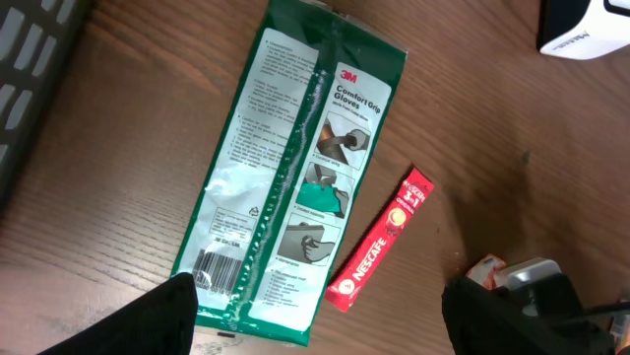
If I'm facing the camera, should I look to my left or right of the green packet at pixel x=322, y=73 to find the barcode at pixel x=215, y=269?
Right.

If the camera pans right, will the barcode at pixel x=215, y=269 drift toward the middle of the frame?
No.

